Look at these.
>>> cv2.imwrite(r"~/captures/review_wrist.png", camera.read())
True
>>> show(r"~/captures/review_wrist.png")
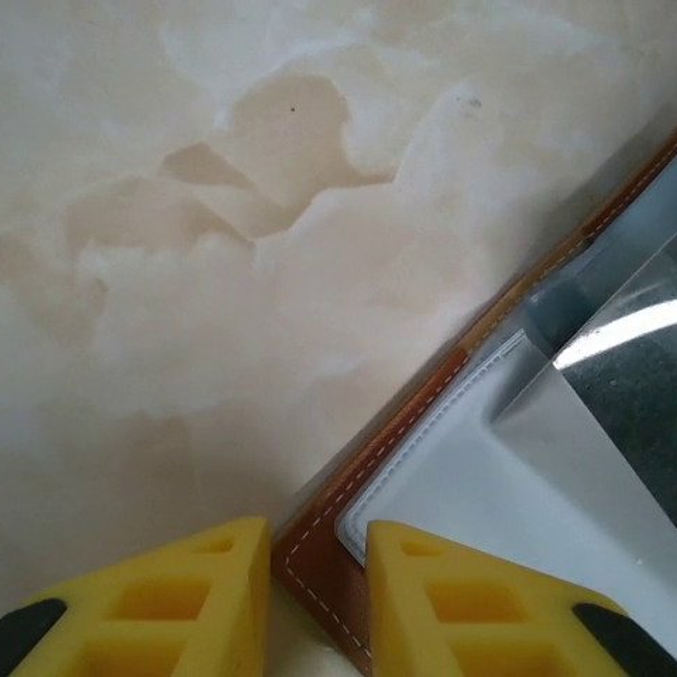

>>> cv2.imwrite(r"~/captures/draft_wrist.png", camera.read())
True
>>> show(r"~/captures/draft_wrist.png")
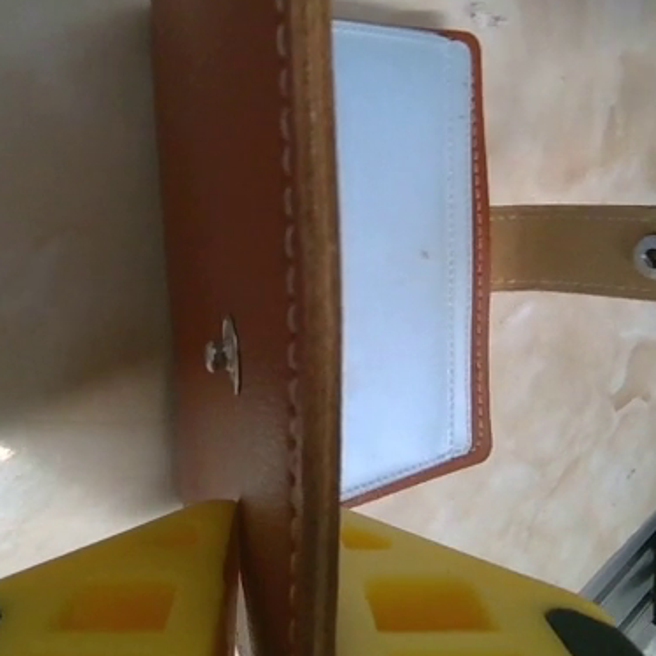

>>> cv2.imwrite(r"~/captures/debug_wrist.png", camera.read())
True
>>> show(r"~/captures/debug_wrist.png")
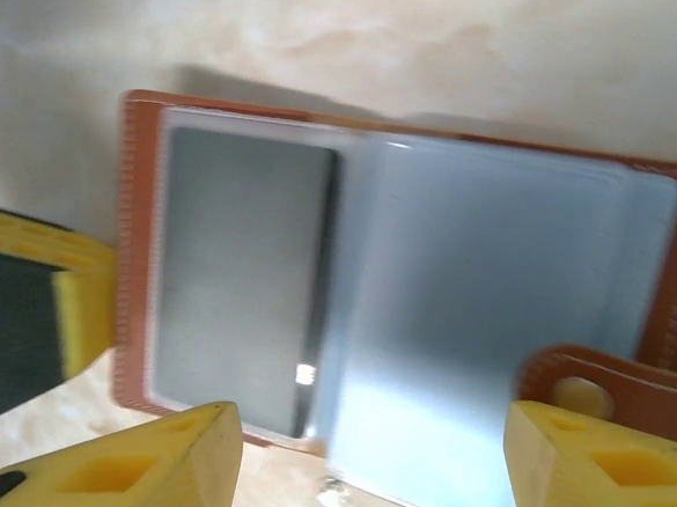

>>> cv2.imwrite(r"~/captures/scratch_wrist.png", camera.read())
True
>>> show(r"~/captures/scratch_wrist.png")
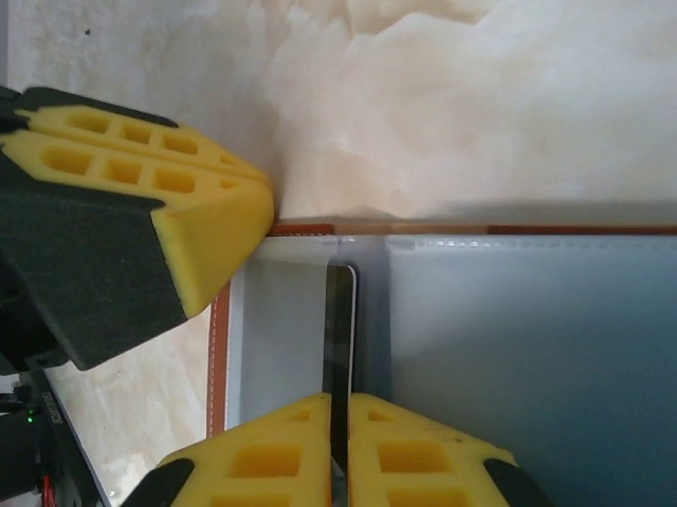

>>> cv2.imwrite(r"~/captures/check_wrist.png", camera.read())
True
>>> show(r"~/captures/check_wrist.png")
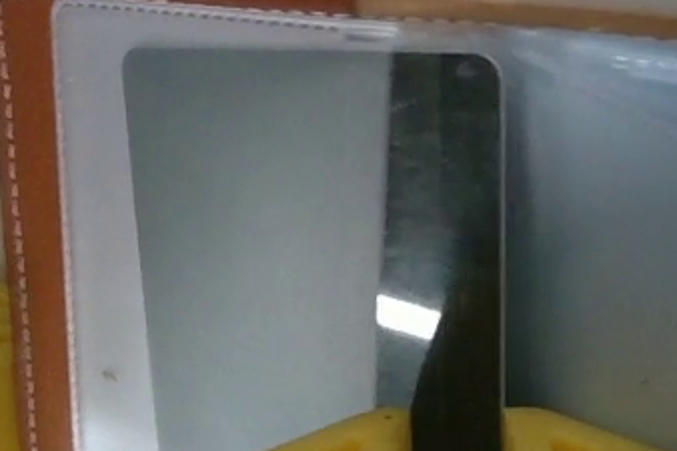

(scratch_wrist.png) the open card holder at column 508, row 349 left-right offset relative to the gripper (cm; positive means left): -3.2
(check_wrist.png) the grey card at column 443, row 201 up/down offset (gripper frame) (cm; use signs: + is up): +2.9
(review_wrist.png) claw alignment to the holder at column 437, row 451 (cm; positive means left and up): (-2.3, +0.5)
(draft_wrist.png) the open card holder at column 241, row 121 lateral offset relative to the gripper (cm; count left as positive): +0.4
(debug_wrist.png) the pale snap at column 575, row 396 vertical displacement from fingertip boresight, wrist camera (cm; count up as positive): +0.7
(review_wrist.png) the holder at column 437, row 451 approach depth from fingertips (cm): 1.9
